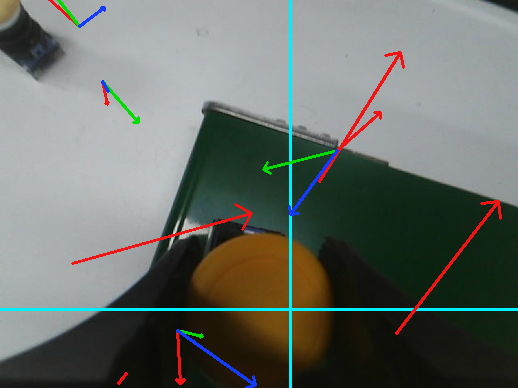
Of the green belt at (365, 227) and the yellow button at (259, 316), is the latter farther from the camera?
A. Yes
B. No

B

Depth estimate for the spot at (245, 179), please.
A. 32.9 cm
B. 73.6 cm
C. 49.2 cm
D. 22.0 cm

D

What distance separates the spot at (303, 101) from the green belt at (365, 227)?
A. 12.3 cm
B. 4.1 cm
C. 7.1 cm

A

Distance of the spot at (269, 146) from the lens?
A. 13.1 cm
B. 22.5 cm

B

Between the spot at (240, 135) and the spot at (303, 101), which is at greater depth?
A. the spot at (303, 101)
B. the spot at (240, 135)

A

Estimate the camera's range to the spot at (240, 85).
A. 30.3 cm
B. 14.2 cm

A

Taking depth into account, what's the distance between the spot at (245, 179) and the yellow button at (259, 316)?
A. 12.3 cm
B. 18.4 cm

A

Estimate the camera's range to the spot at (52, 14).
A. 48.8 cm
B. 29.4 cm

B

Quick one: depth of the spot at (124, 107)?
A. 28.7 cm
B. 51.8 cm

A

